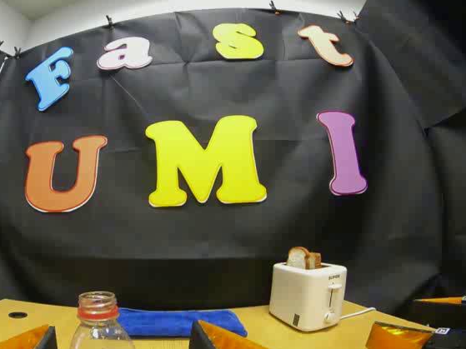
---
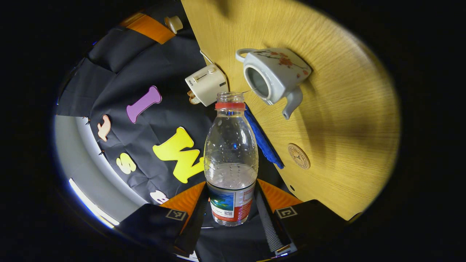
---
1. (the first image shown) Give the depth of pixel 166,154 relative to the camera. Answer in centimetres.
roughly 74.9 cm
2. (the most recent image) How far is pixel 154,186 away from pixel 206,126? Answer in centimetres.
roughly 73.4 cm
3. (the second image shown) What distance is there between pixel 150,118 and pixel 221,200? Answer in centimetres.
roughly 77.1 cm
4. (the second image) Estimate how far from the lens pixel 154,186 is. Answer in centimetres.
roughly 70.6 cm
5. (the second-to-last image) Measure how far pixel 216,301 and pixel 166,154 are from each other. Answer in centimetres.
roughly 49.4 cm
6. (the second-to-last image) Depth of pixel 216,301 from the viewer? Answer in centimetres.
roughly 65.7 cm
